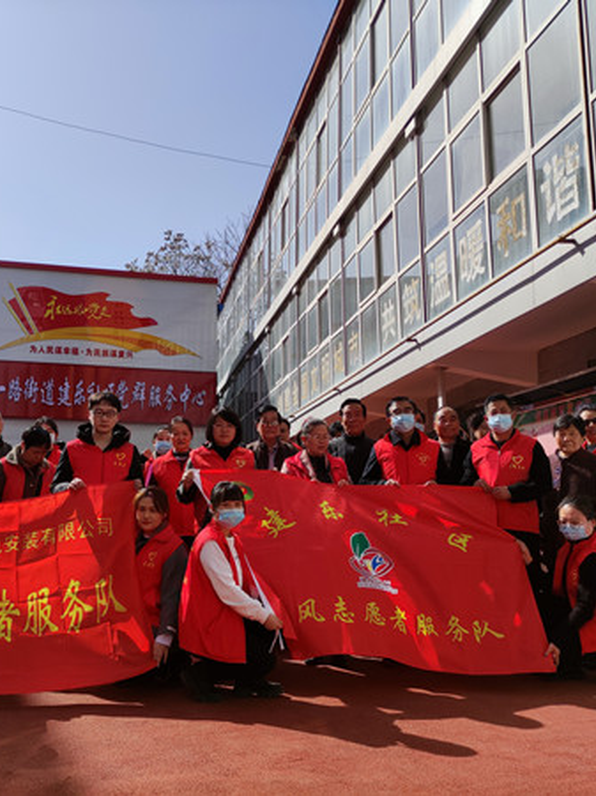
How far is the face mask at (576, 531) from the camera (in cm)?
420.0
